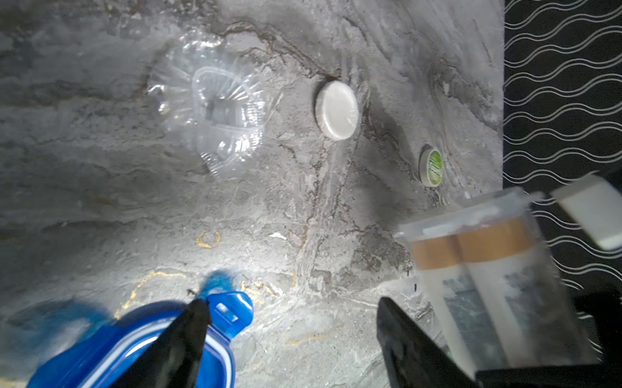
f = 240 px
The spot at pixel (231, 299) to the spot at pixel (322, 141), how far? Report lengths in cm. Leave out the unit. 12.9
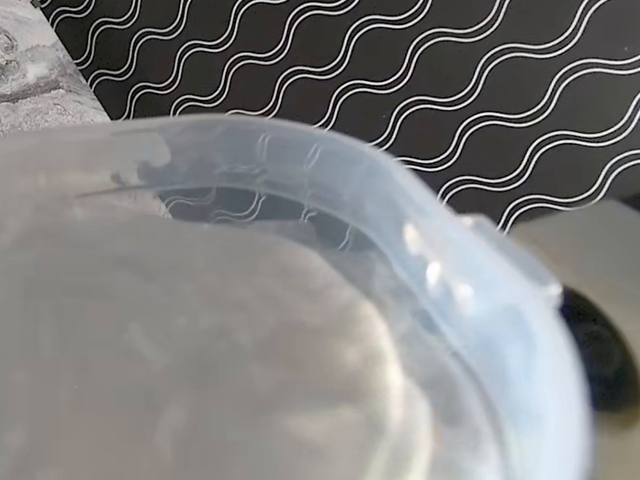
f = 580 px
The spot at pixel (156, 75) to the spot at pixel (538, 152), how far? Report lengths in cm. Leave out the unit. 36.1
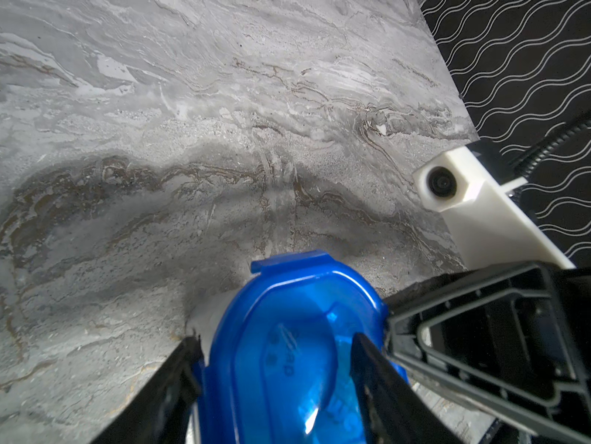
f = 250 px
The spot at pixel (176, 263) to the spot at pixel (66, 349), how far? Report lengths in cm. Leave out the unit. 8.3
